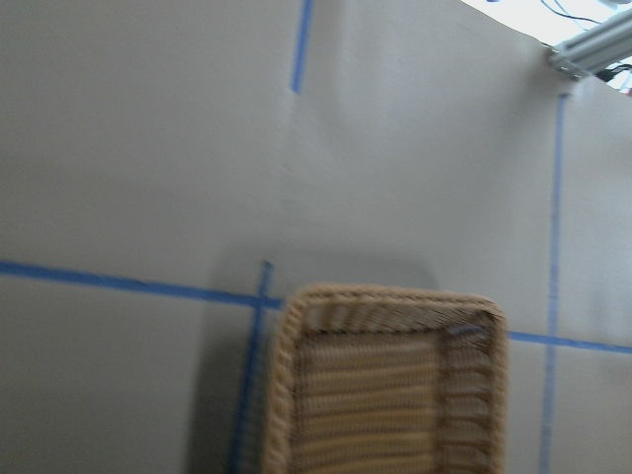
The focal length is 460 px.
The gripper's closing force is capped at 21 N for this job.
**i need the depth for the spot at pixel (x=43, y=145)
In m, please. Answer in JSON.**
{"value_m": 0.339}

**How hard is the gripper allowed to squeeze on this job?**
Up to 21 N

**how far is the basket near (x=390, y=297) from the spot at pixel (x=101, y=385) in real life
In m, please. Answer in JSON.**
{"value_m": 0.233}

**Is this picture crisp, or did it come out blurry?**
The picture is noticeably blurry, with soft edges throughout.

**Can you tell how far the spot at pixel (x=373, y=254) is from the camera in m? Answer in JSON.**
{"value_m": 0.464}

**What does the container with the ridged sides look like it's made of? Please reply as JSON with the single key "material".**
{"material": "woven wicker or a similar fibre"}

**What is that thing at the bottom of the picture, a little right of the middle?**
It is a tan woven basket, partly cut off by the bottom edge of the picture.

